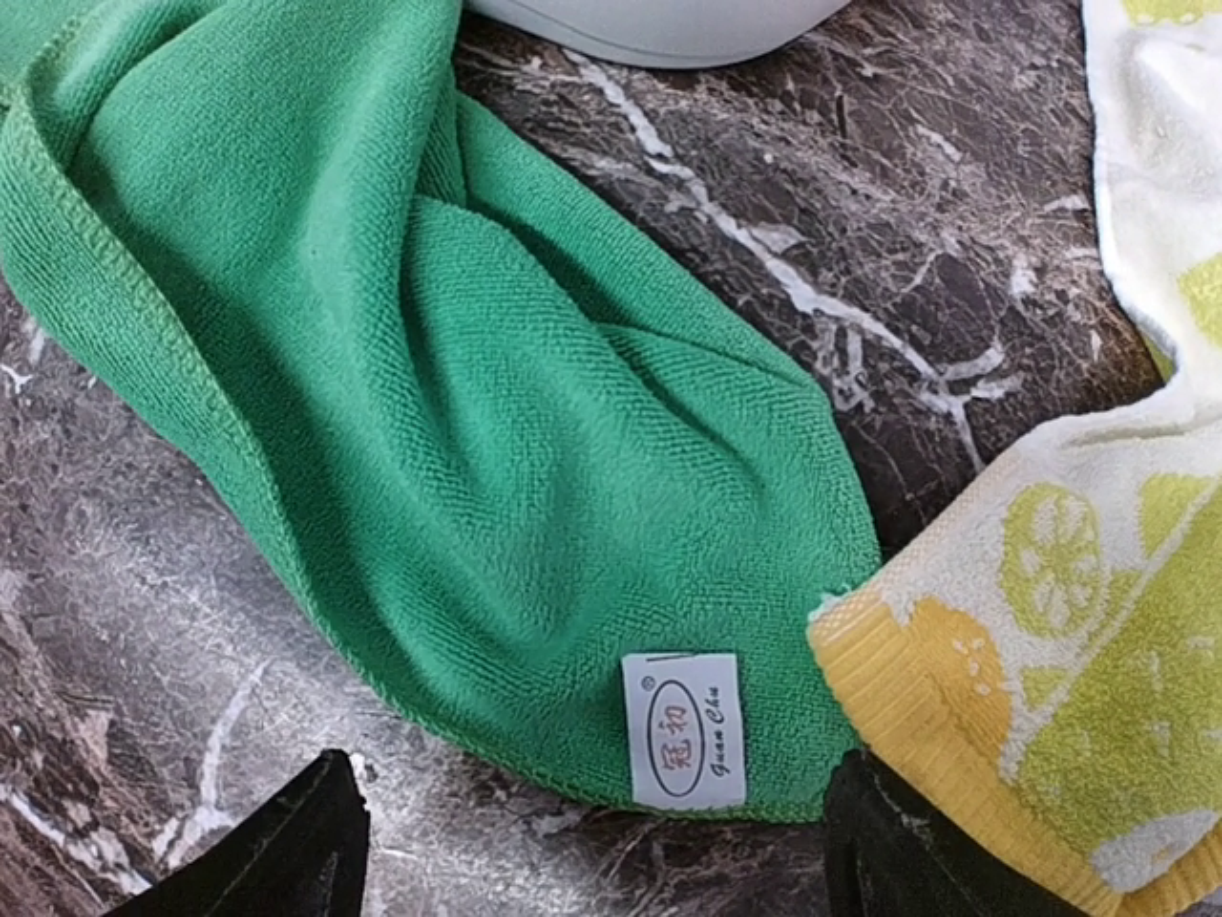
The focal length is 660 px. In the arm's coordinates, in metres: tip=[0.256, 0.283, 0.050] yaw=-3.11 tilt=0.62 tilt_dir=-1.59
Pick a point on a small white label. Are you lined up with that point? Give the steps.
Small white label: pixel (684, 715)
Where the gripper would land if it went straight down: (590, 733)
Offset right in the image ≈ 0.020 m
Offset up in the image ≈ 0.004 m
Image right, in the arm's axes = (cos(yaw), sin(yaw)) = (cos(-3.11), sin(-3.11)) = (-1.000, -0.032)
Image up, in the arm's axes = (-sin(yaw), cos(yaw)) = (0.032, -1.000)
Move = offset right × image right + offset up × image up = 0.020 × (-1.000, -0.032) + 0.004 × (0.032, -1.000) = (-0.020, -0.005) m
Target = tip + move = (0.256, 0.283) + (-0.020, -0.005) = (0.236, 0.278) m
Distance to move = √((-0.020)² + (-0.005)²) = 0.021 m
Lined up (within 0.02 m)? 0.021 ≥ 0.02, so no
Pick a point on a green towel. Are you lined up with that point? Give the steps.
Green towel: pixel (520, 463)
Where the gripper would land if it went straight down: (590, 733)
Offset right in the image ≈ -0.014 m
Offset up in the image ≈ 0.057 m
Image right, in the arm's axes = (cos(yaw), sin(yaw)) = (cos(-3.11), sin(-3.11)) = (-1.000, -0.032)
Image up, in the arm's axes = (-sin(yaw), cos(yaw)) = (0.032, -1.000)
Move = offset right × image right + offset up × image up = -0.014 × (-1.000, -0.032) + 0.057 × (0.032, -1.000) = (0.016, -0.057) m
Target = tip + move = (0.256, 0.283) + (0.016, -0.057) = (0.272, 0.226) m
Distance to move = √(0.016² + (-0.057)²) = 0.059 m
Lined up (within 0.02 m)? 0.059 ≥ 0.02, so no
